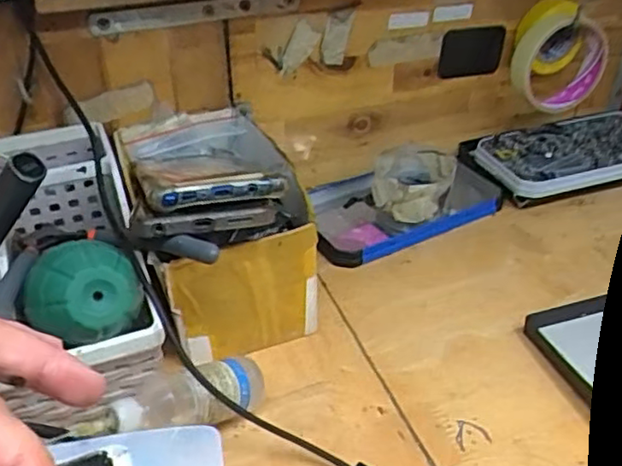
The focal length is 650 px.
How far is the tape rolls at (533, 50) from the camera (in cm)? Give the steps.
Edge pixels: (559, 10), (559, 113)
True span ≈ 8.9 cm
Span in the image = 113 - 10 = 103 px
Distance = focal length × true span / span in the image = 650 × 8.9 / 103 = 56.2 cm
